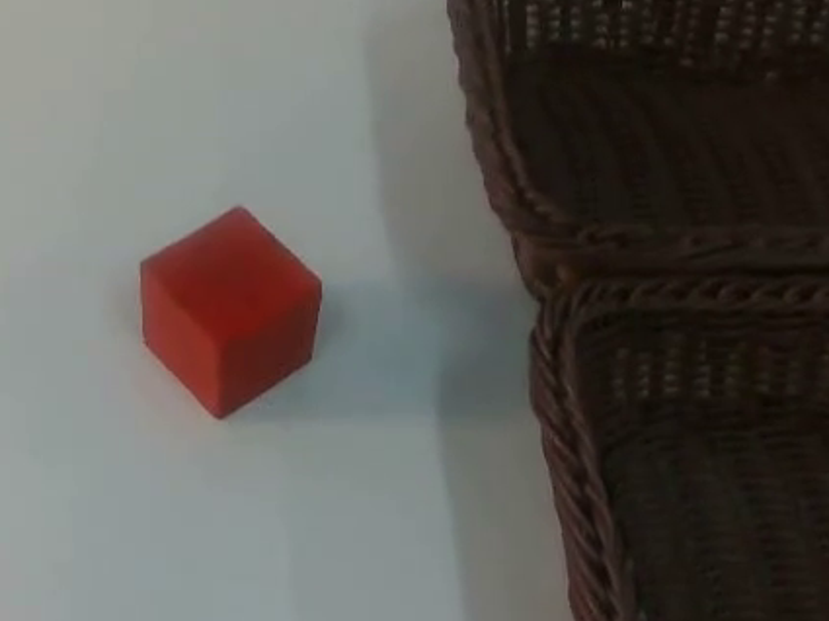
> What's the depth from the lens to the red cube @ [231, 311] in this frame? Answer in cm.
Estimated at 42.9 centimetres.
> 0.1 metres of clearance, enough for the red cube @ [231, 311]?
Yes
